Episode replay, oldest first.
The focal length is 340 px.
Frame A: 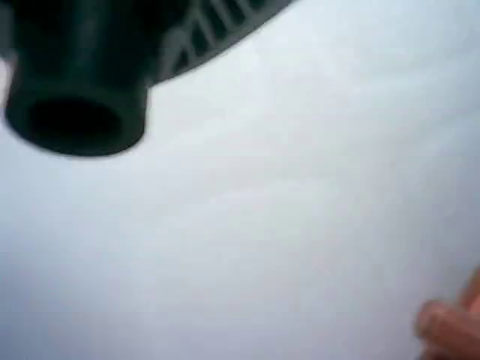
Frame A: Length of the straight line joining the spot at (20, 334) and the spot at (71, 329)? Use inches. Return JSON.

{"result_in": 1.3}

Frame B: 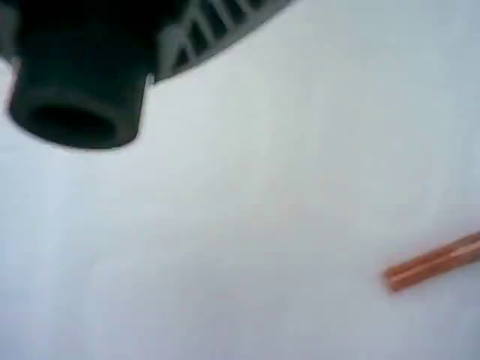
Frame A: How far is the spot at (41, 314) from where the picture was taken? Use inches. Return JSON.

{"result_in": 8.5}

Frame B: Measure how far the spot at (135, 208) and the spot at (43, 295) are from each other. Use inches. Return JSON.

{"result_in": 3.8}

